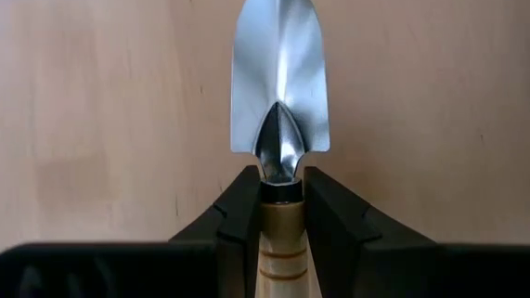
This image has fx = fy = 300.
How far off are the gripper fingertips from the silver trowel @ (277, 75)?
Around 3.8 cm
